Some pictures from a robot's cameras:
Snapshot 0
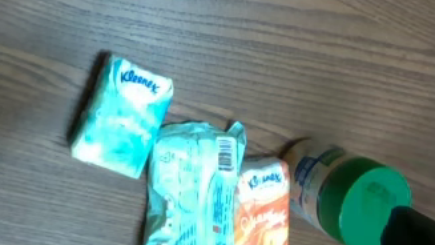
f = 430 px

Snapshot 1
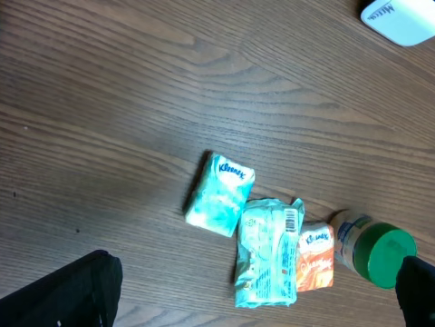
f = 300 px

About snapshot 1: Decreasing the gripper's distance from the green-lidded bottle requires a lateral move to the right.
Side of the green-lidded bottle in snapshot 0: right.
